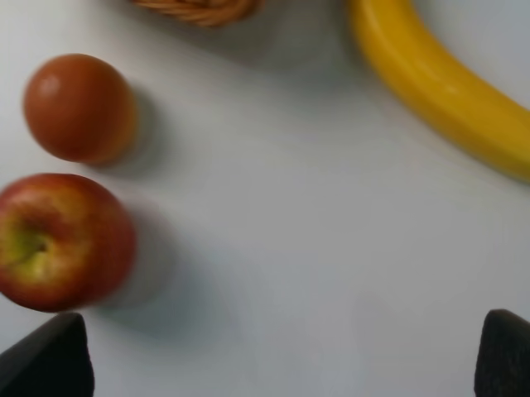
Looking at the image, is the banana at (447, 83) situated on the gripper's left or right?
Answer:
For the banana at (447, 83), it's right.
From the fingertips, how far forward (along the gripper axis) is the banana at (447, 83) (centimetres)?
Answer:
Approximately 19.3 centimetres.
